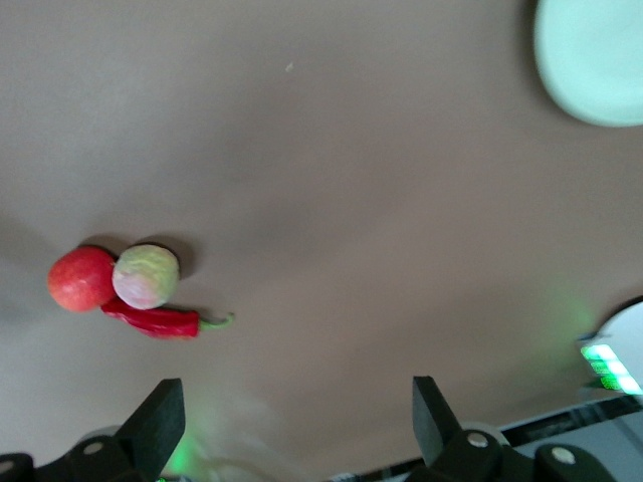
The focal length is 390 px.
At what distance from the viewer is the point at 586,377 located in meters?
0.658

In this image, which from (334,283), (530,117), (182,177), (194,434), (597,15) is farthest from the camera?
(194,434)

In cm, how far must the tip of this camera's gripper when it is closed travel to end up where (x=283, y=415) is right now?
61.6

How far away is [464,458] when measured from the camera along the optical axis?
0.097 meters

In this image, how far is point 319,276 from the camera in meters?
0.519

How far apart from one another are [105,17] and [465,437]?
41.3 cm

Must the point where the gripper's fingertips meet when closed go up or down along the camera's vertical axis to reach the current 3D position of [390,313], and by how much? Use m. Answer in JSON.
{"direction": "down", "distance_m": 0.043}

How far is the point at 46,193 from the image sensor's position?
0.443 meters

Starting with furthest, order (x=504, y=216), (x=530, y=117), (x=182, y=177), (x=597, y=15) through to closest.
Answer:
(x=504, y=216) → (x=182, y=177) → (x=530, y=117) → (x=597, y=15)

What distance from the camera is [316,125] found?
39.7cm

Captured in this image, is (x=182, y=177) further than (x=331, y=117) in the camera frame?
Yes

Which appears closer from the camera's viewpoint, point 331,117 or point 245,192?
point 331,117

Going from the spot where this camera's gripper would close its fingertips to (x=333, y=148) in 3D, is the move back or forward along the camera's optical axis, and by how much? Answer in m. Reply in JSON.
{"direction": "forward", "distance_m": 0.249}

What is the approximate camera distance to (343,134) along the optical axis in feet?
1.321

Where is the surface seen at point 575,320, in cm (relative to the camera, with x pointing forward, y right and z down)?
(57.3, 37.4, 11.6)

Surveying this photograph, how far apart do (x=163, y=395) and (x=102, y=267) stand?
0.389m

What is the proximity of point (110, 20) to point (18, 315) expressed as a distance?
45.4 cm

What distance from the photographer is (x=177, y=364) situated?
628mm

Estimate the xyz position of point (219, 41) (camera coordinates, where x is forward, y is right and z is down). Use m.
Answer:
(0.351, -0.095, -0.183)

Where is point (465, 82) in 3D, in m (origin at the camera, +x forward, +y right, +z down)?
(0.373, 0.137, -0.154)

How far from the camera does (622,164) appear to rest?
1.390 ft

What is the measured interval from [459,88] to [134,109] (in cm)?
32.3

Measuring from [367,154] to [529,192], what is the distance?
0.196m

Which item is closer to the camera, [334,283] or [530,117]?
[530,117]

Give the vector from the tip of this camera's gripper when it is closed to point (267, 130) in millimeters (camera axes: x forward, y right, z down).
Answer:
(236, -47, -176)

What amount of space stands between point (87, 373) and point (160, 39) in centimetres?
55.3

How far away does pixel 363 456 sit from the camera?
816 millimetres
